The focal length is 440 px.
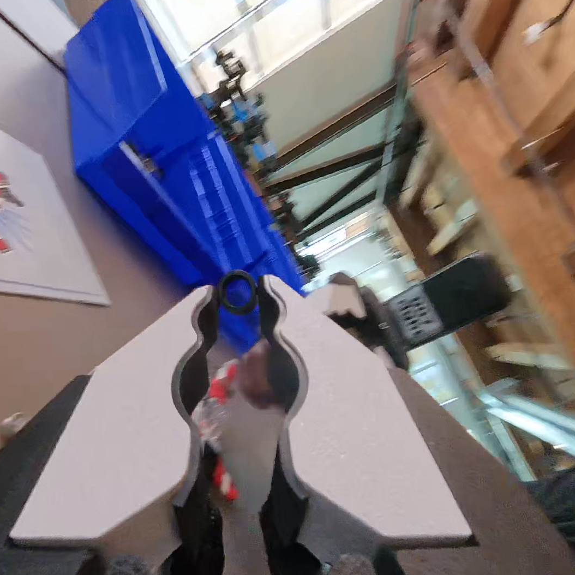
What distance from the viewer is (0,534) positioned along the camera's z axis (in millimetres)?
56

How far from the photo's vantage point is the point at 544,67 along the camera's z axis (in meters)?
4.396

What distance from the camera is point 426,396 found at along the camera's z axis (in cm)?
9.1

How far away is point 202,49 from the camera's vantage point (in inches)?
150.53

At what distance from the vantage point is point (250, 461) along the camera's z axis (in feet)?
1.342

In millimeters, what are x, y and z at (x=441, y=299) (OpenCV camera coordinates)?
(110, 15, 342)

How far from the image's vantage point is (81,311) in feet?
0.874

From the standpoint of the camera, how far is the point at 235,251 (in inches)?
20.56

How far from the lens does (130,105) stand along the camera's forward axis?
36.9cm

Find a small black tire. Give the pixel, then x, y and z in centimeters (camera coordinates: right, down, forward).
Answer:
(238,291), at (-1.9, 0.3, 15.1)

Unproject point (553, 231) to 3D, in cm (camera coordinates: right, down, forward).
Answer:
(266.0, -49.1, 496.4)
